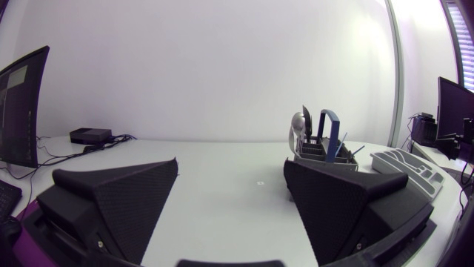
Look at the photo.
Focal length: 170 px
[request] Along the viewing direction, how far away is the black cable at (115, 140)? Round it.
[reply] 27 inches.
